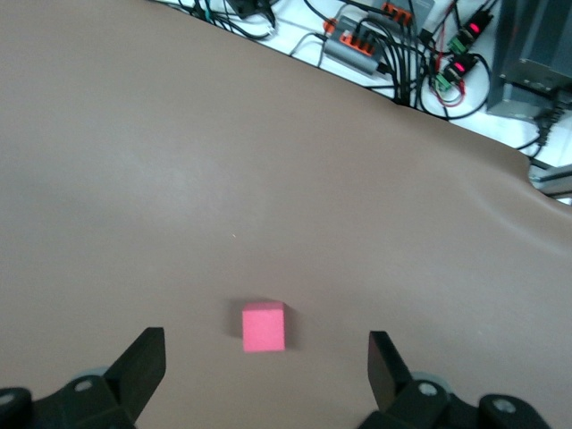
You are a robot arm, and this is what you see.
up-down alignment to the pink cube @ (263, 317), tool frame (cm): 11 down
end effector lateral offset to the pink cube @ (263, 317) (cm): 3 to the left
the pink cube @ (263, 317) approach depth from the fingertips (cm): 33
